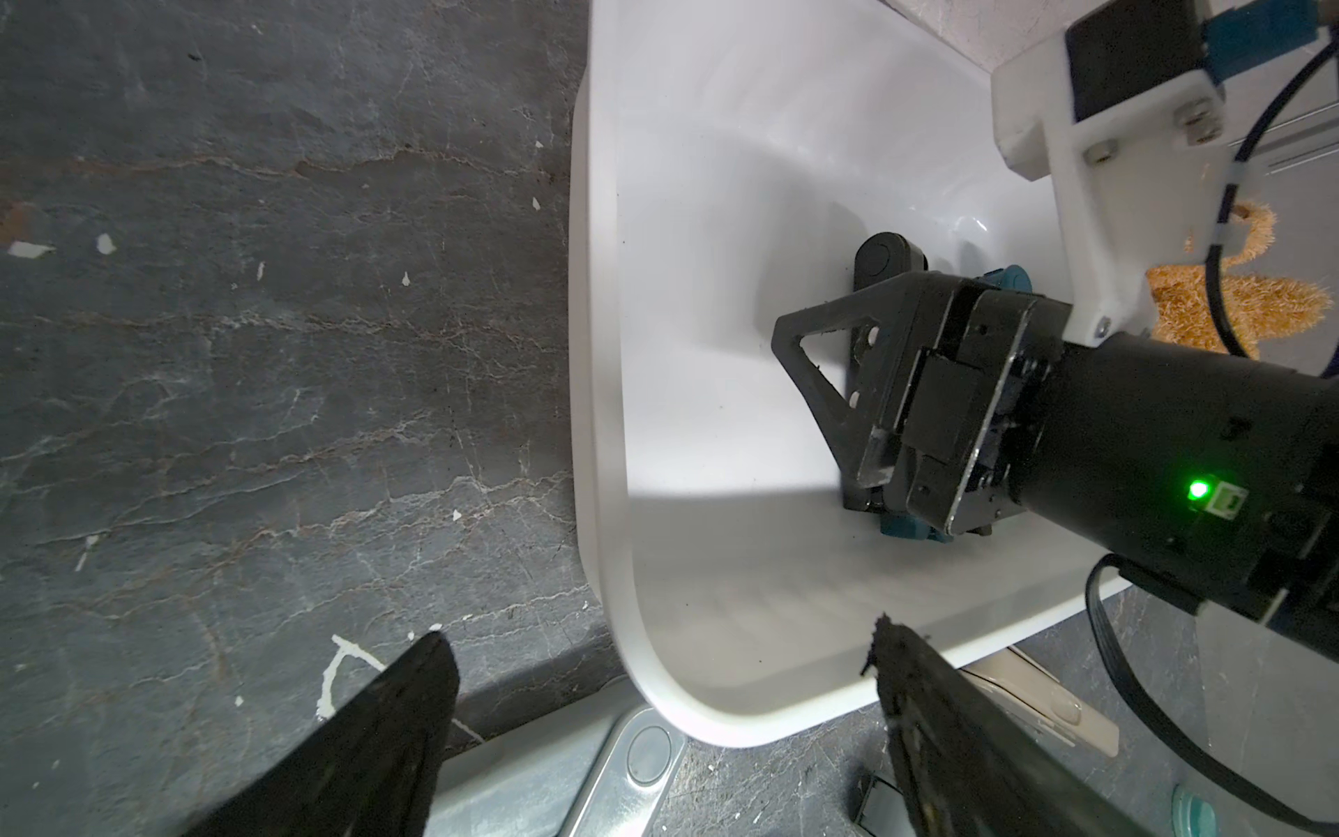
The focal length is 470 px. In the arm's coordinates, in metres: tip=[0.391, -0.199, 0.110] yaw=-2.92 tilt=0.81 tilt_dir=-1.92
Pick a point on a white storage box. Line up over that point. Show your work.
White storage box: at (778, 129)
Spot straight below the gripper: (627, 640)
Error right in the picture: about 0.105 m
Error up in the picture: about 0.206 m
Picture right, in the arm's axes = (cos(yaw), sin(yaw)) = (cos(-2.92), sin(-2.92)) = (-0.976, -0.220)
Picture up, in the arm's axes = (-sin(yaw), cos(yaw)) = (0.220, -0.976)
Move = error right * picture right + error up * picture up = 0.105 * (-0.976, -0.220) + 0.206 * (0.220, -0.976) = (-0.057, -0.224) m
Target = tip + move = (0.391, -0.199) + (-0.057, -0.224) = (0.334, -0.423) m
Distance to move = sqrt((-0.057)^2 + (-0.224)^2) = 0.231 m
Lined up before the move (within 0.02 m)? 0.231 >= 0.02, so no
